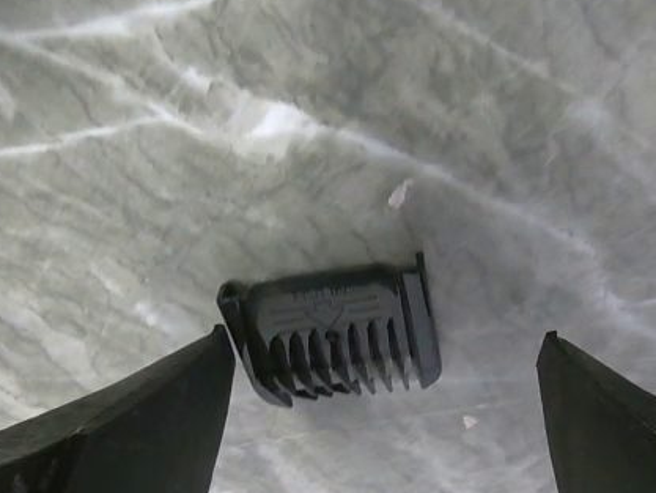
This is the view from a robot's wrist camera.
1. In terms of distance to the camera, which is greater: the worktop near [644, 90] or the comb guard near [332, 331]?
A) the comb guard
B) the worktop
A
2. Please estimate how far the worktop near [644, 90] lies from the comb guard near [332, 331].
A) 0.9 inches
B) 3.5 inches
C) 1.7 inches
B
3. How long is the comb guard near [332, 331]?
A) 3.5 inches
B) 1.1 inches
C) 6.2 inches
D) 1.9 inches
D
